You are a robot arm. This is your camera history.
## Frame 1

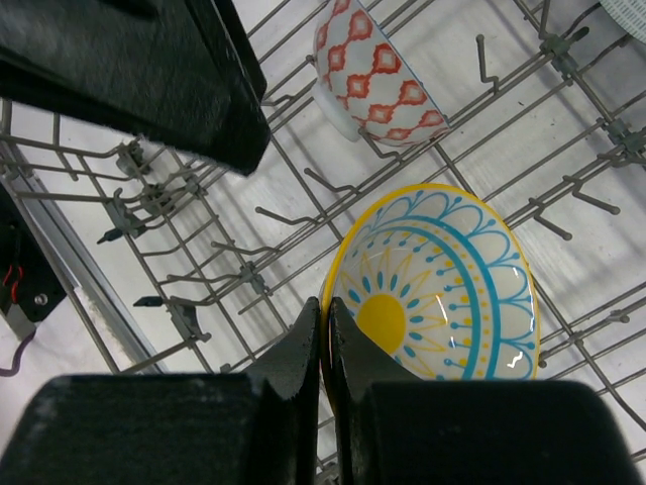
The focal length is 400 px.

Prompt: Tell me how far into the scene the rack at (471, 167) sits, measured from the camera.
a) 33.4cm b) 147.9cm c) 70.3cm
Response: a)

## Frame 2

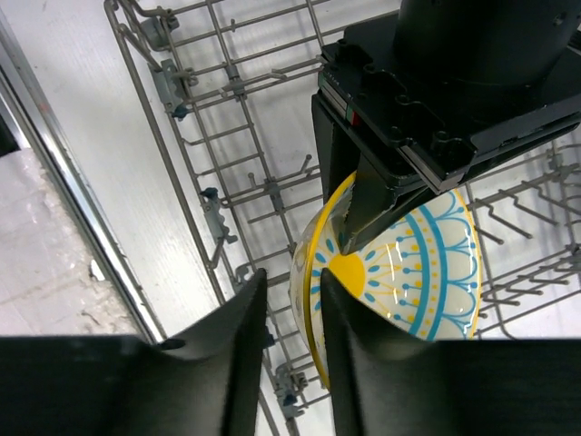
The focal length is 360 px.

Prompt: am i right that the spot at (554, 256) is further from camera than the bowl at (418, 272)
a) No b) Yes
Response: b)

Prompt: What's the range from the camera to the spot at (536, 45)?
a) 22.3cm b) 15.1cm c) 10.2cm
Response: c)

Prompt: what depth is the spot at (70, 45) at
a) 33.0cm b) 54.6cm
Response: a)

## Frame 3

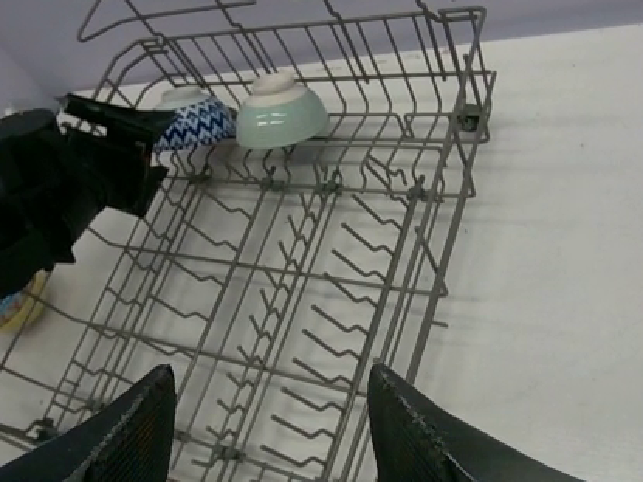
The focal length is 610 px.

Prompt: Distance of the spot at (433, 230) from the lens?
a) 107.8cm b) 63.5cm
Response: b)

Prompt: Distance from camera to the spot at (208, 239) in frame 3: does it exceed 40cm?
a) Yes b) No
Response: a)

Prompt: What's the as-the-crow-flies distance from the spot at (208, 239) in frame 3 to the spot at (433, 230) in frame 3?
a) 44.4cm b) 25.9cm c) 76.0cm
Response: b)

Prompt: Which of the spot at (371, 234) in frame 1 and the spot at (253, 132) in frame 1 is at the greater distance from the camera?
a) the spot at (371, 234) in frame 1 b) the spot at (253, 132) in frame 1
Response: a)

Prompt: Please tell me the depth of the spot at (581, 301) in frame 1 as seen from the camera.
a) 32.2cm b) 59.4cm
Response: a)

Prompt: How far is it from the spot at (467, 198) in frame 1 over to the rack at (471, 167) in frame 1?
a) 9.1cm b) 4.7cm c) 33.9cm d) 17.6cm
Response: d)

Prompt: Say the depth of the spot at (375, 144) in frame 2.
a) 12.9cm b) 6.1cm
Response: a)

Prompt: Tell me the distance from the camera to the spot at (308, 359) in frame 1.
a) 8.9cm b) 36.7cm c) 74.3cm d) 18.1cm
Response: a)

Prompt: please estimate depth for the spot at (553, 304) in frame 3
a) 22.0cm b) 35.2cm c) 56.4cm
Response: c)

